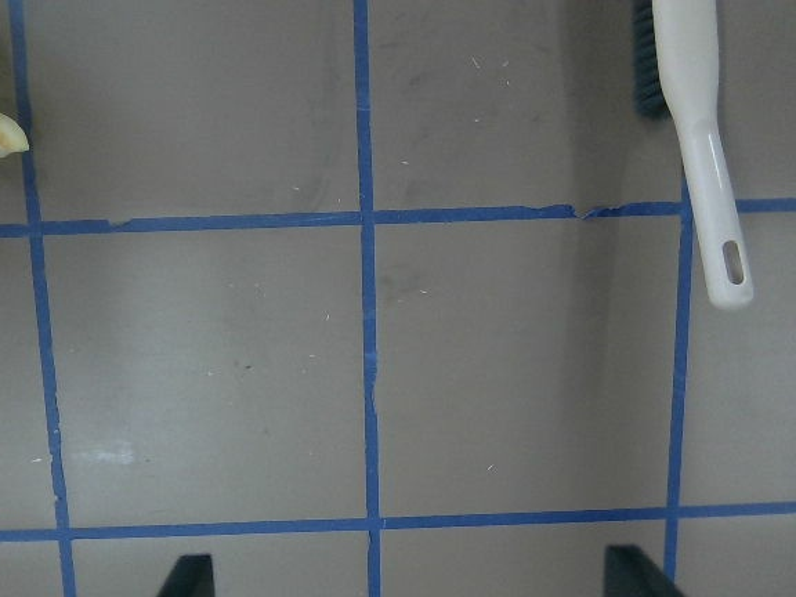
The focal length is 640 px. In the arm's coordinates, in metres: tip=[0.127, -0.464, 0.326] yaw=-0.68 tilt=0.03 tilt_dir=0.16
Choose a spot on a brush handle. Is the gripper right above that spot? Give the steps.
Brush handle: pixel (687, 38)
Spot straight below the gripper: (367, 374)
Offset right in the image ≈ 0.206 m
Offset up in the image ≈ 0.222 m
Image right, in the arm's axes = (cos(yaw), sin(yaw)) = (cos(-0.68), sin(-0.68)) = (0.778, -0.629)
Image up, in the arm's axes = (-sin(yaw), cos(yaw)) = (0.629, 0.778)
Move = offset right × image right + offset up × image up = 0.206 × (0.778, -0.629) + 0.222 × (0.629, 0.778) = (0.300, 0.043) m
Target = tip + move = (0.127, -0.464) + (0.300, 0.043) = (0.427, -0.421) m
Distance to move = √(0.300² + 0.043²) = 0.303 m
Lined up (within 0.02 m)? 0.303 ≥ 0.02, so no
